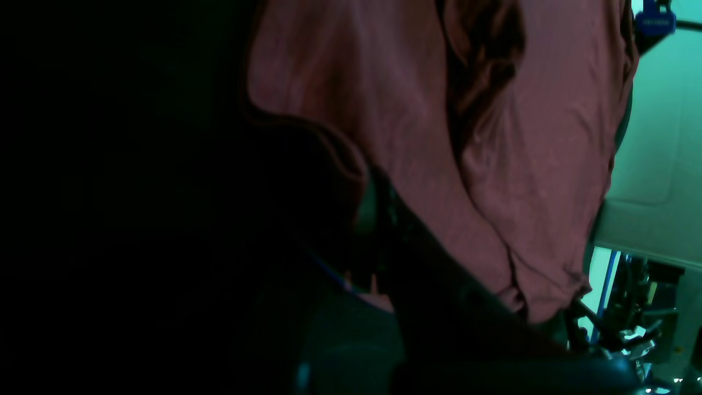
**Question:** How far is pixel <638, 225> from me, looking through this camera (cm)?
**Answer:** Estimated at 65.4 cm.

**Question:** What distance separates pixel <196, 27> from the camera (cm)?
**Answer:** About 7.8 cm from the camera.

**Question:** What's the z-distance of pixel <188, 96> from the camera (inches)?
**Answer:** It's roughly 3.0 in from the lens.

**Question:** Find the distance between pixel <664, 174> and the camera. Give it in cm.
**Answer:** Maybe 64.9 cm.

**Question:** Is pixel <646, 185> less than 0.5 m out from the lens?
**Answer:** nope

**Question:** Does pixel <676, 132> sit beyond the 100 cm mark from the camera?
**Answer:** nope

